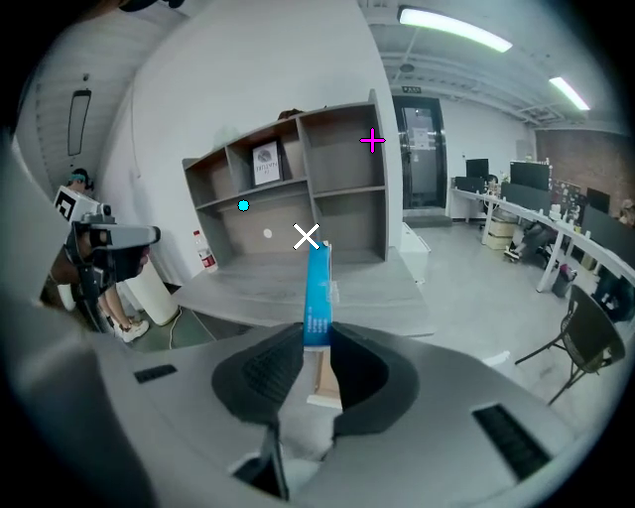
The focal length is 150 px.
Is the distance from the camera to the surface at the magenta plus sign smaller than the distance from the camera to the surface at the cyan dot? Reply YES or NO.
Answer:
YES
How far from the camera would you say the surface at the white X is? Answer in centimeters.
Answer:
roughly 71.6 cm
